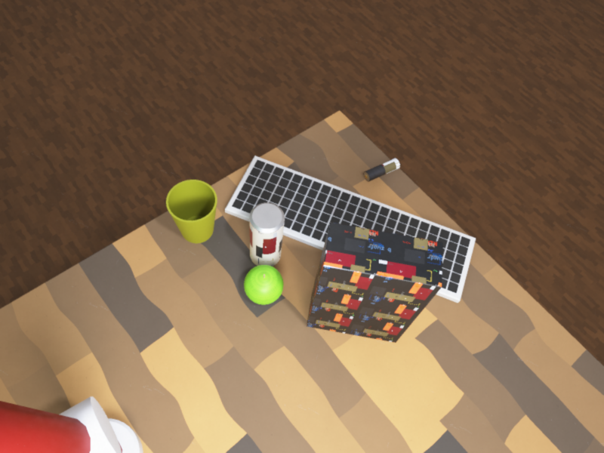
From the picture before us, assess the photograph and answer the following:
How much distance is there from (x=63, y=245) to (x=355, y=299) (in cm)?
141.7

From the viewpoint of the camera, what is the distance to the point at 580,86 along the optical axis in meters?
2.396

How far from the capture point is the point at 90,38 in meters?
2.288

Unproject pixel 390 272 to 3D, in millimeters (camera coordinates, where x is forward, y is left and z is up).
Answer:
(637, -109, -56)

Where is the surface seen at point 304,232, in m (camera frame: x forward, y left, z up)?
(0.904, -0.005, -0.011)

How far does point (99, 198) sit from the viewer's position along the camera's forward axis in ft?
6.242

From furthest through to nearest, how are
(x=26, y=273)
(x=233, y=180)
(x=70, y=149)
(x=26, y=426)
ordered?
1. (x=70, y=149)
2. (x=26, y=273)
3. (x=233, y=180)
4. (x=26, y=426)

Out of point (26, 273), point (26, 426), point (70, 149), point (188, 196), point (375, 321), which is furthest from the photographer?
point (70, 149)

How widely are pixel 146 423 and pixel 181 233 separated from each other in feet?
0.998

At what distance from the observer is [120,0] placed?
2423 mm

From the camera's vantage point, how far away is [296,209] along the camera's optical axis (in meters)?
0.926

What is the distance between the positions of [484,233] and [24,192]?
1712 millimetres

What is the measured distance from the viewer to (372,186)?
3.227 ft

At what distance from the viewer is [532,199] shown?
2.061 metres

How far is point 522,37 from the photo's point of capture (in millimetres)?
2529

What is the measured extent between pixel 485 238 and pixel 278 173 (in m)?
1.247

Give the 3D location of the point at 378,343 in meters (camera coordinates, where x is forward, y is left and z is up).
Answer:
(0.836, -0.124, -0.188)

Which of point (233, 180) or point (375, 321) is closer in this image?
point (375, 321)

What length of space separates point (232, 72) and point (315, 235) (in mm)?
1554

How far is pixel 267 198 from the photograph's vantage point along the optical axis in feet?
3.056

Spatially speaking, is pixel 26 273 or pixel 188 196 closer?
pixel 188 196

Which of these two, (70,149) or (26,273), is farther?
(70,149)

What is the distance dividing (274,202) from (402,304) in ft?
1.087
